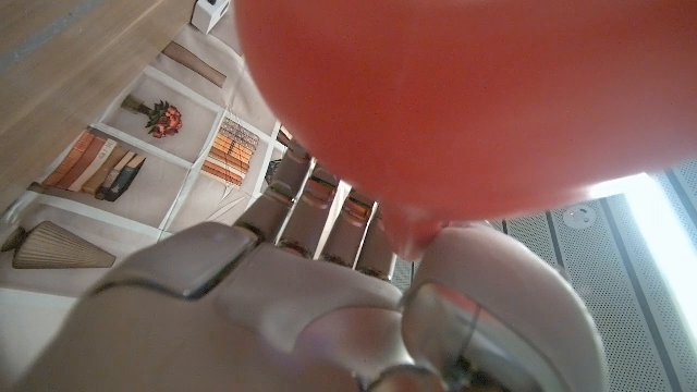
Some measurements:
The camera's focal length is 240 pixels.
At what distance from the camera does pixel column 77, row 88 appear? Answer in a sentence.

Along the camera's viewing axis, pixel column 77, row 88 is 41.2 cm out.

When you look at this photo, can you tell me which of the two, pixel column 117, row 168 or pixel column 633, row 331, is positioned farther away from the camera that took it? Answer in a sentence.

Of the pair pixel column 117, row 168 and pixel column 633, row 331, the one farther out is pixel column 633, row 331.

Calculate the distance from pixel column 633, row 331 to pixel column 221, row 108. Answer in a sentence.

The distance from pixel column 633, row 331 to pixel column 221, row 108 is 149.9 cm.

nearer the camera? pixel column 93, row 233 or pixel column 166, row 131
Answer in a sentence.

The nearer to the camera, of pixel column 93, row 233 and pixel column 166, row 131, is pixel column 93, row 233.

